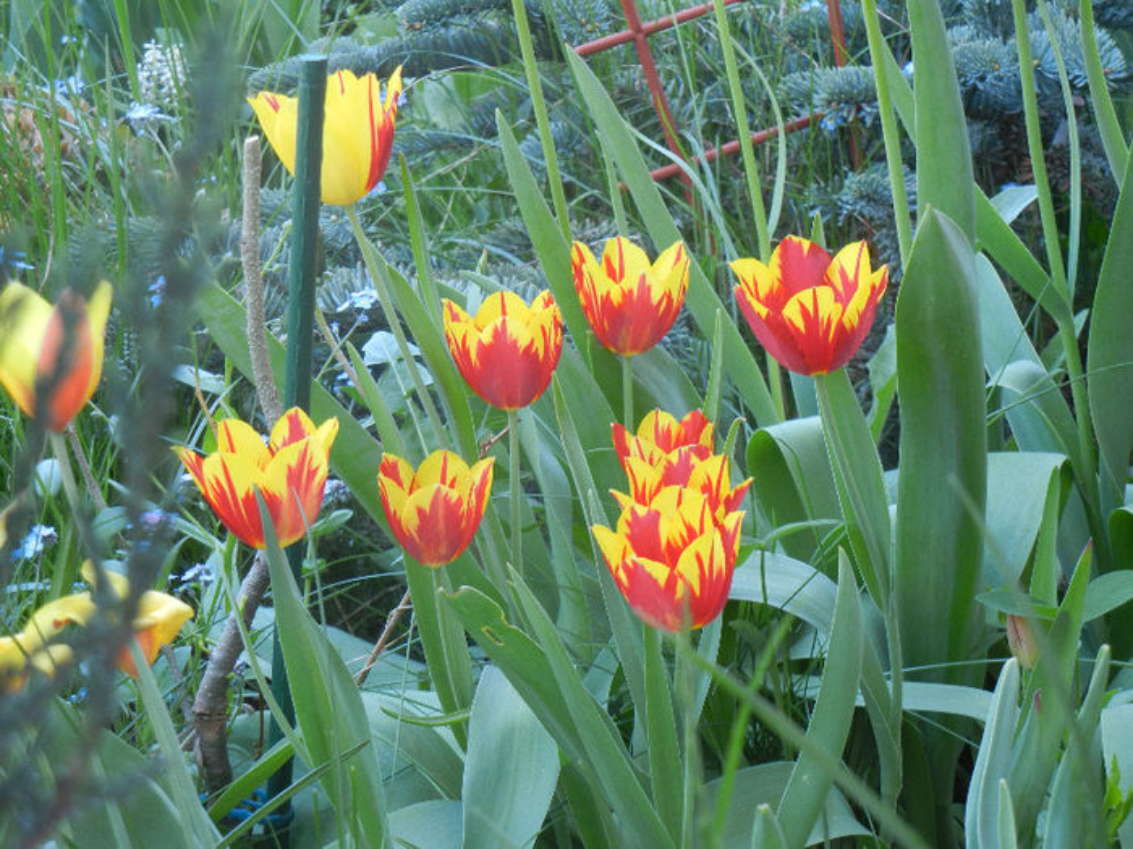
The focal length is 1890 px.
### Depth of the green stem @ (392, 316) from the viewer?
From the lens, the green stem @ (392, 316) is about 96.2 cm away.

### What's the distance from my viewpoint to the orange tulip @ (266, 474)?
The orange tulip @ (266, 474) is at a depth of 84.3 cm.

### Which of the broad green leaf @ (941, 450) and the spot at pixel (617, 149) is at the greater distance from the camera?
From the camera's viewpoint, the farther of the broad green leaf @ (941, 450) and the spot at pixel (617, 149) is the spot at pixel (617, 149).

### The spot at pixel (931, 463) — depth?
The camera is separated from the spot at pixel (931, 463) by 99.4 cm.

